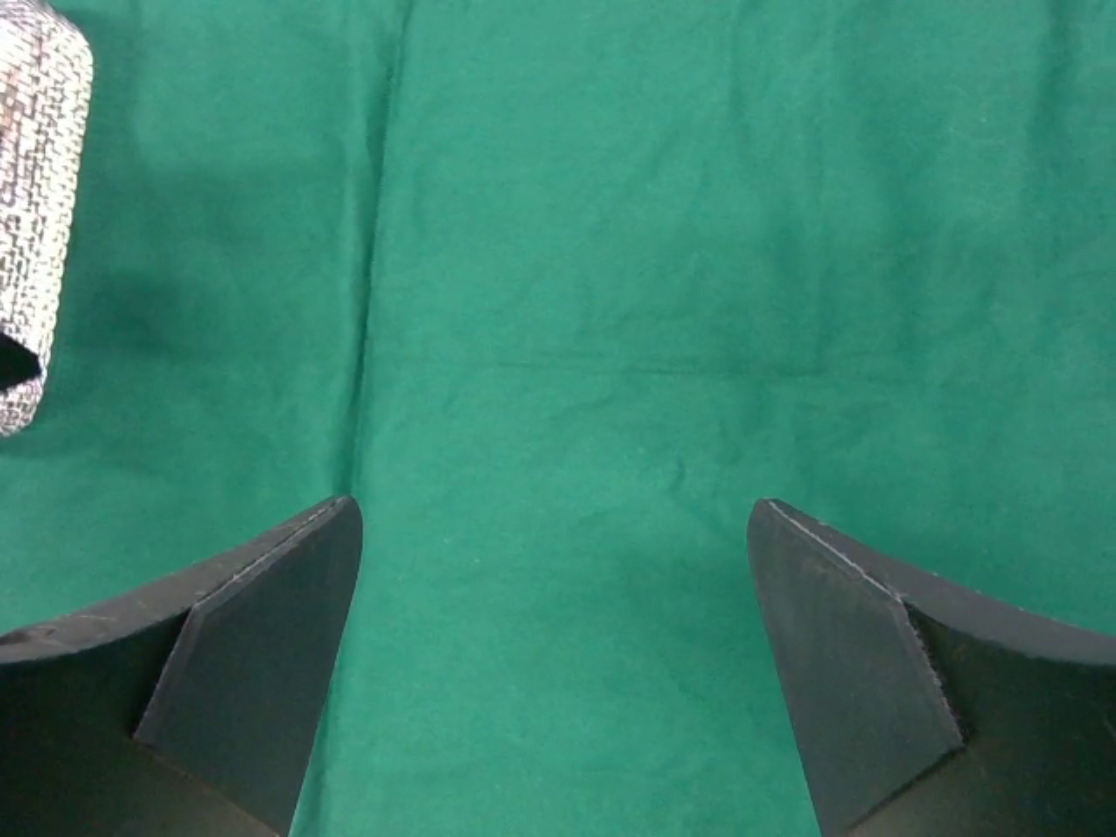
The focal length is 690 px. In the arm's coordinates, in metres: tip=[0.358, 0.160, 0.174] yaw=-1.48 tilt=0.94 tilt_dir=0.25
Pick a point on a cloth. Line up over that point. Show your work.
Cloth: pixel (560, 279)
Where the gripper would land: (625, 477)
Offset right in the image: about -0.030 m
Offset up in the image: about 0.093 m
Image right, in the arm's axes = (cos(yaw), sin(yaw)) = (cos(-1.48), sin(-1.48)) = (0.091, -0.996)
Image up, in the arm's axes = (-sin(yaw), cos(yaw)) = (0.996, 0.091)
Move = offset right * image right + offset up * image up = -0.030 * (0.091, -0.996) + 0.093 * (0.996, 0.091) = (0.090, 0.038) m
New position = tip + move = (0.358, 0.160) + (0.090, 0.038) = (0.448, 0.198) m
Length of the move = sqrt(0.090^2 + 0.038^2) = 0.098 m
Lined up before the move (within 0.02 m)? 0.098 >= 0.02, so no
